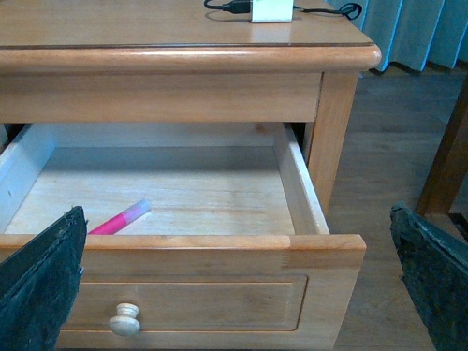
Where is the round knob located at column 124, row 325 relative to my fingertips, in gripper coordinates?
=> left: 7.0 cm, down: 21.1 cm, forward: 10.3 cm
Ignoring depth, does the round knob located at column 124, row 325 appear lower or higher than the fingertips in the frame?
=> lower
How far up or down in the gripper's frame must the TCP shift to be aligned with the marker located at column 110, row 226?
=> down: 23.9 cm
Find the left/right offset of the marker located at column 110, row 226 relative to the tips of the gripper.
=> left: 11.4 cm
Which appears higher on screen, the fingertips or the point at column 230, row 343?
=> the fingertips
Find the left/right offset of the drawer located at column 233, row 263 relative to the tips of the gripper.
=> right: 1.6 cm
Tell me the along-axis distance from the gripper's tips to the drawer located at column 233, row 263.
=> about 11.8 cm
